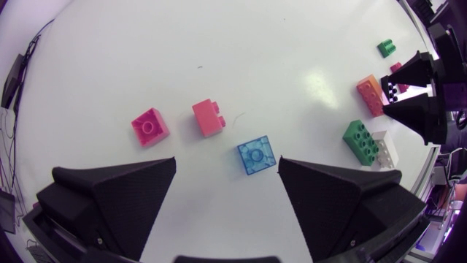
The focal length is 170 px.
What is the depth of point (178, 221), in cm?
16.5
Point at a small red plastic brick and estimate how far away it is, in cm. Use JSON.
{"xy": [149, 127], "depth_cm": 16.8}
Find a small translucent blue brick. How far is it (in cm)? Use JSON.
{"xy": [255, 150], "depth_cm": 15.9}
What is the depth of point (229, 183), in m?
0.174
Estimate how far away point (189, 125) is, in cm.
18.4
